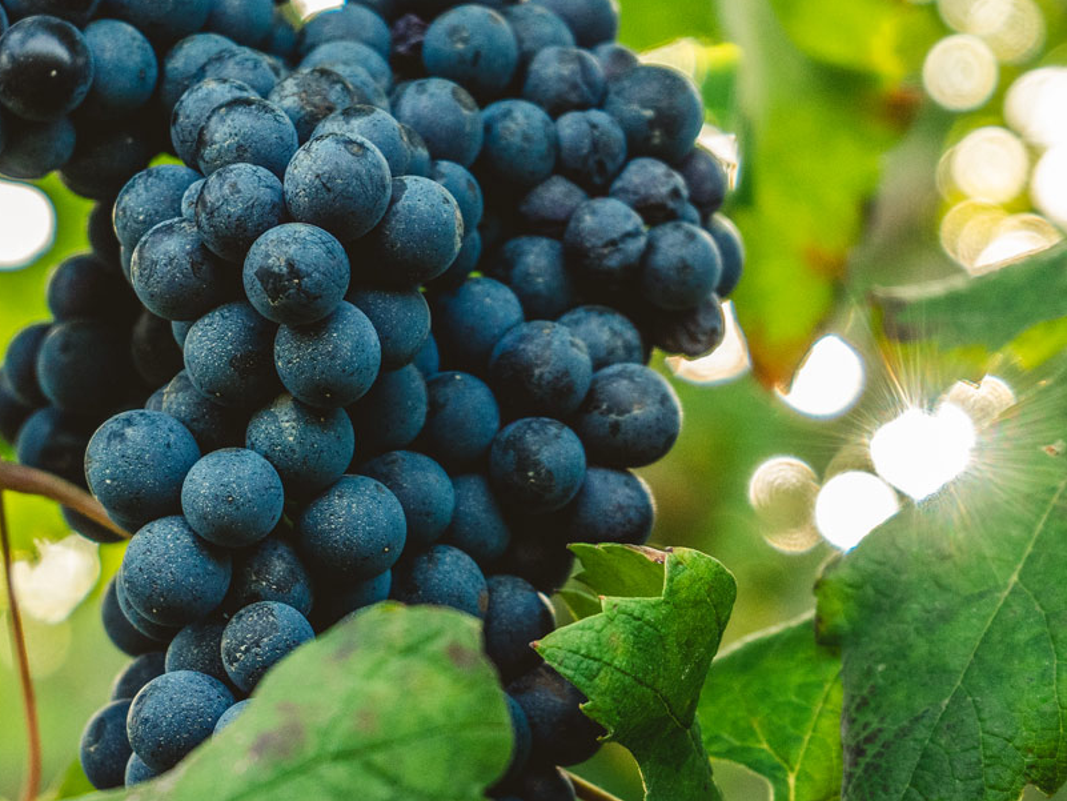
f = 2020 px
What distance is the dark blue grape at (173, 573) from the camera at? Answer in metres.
approximately 0.27 m
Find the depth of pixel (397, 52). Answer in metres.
approximately 0.33 m
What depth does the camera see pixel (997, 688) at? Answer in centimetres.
approximately 31 cm
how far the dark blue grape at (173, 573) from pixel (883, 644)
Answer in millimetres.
approximately 118 mm
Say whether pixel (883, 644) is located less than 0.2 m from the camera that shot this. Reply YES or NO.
NO
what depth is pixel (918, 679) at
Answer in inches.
approximately 12 in
